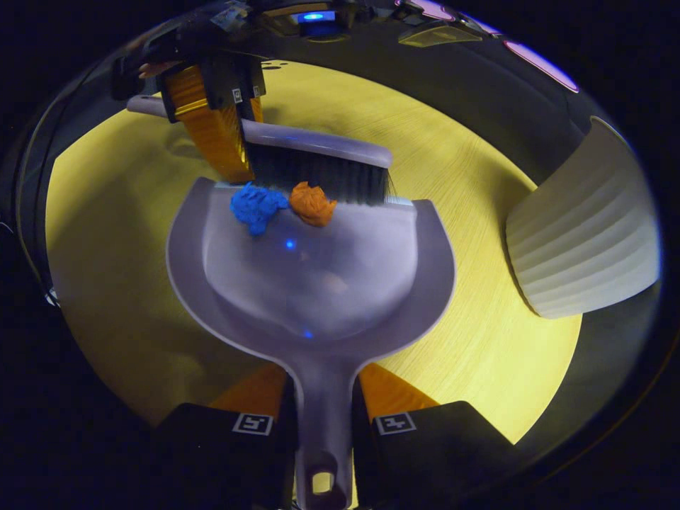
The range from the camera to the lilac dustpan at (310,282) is 0.165 m.
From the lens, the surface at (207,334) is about 0.139 m away.
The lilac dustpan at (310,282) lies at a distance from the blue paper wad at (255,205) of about 0.080 m.
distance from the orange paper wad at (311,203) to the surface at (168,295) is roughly 0.146 m
